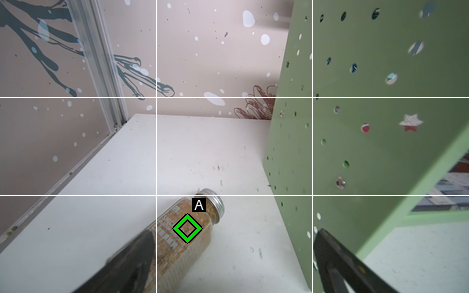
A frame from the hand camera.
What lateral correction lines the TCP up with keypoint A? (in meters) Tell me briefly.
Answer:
0.04 m to the left, roughly.
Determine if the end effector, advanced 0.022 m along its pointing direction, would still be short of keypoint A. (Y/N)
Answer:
Y.
